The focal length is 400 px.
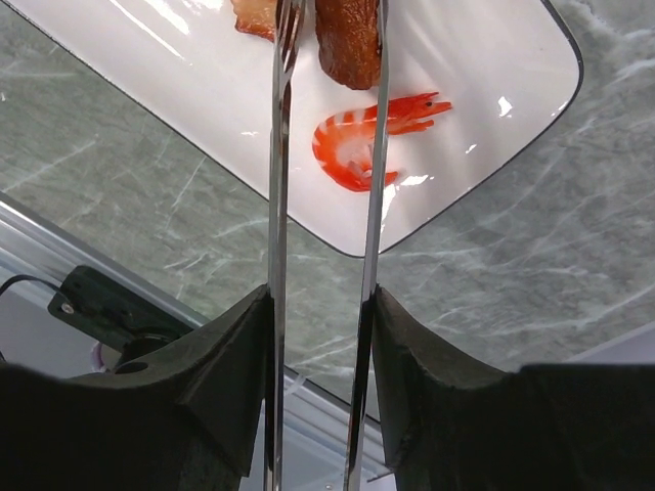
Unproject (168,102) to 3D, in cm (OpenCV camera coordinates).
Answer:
(-8.4, -7.1, 20.2)

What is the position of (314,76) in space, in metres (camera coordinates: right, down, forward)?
(-0.010, -0.084, 0.201)

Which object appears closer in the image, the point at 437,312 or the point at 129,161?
the point at 129,161

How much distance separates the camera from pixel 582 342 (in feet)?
1.02

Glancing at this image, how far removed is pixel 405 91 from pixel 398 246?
10.8 cm

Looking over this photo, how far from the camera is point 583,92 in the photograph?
205 millimetres

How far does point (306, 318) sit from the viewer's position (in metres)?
0.33

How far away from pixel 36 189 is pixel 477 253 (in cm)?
30.6

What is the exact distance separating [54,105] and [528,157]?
10.99 inches

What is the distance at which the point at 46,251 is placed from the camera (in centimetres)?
30.8

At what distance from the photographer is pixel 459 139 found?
0.20 metres

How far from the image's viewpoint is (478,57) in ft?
0.59

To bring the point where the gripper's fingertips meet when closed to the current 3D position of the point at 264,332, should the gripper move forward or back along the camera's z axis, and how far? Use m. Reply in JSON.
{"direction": "back", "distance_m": 0.024}

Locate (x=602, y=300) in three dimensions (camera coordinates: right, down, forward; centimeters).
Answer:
(19.1, 4.1, 28.5)

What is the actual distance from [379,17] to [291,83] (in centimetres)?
5.7

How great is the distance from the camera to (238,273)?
0.995ft

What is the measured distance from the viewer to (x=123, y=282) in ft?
1.05

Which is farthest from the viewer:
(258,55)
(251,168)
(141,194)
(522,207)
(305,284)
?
(305,284)

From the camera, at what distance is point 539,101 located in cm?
18.1

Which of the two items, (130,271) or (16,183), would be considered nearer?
(16,183)

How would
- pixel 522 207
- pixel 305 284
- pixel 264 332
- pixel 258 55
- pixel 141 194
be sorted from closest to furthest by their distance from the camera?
pixel 264 332 → pixel 258 55 → pixel 522 207 → pixel 141 194 → pixel 305 284

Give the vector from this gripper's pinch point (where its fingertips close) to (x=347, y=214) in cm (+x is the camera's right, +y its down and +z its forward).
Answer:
(1.3, -3.5, 8.6)

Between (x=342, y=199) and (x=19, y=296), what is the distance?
0.991 feet

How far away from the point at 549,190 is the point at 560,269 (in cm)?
6.5

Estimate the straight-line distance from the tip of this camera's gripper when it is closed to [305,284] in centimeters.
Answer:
15.6

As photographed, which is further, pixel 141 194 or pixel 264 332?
pixel 141 194

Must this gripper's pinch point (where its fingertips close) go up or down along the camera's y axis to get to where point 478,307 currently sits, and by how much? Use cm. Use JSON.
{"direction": "down", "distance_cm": 2.9}
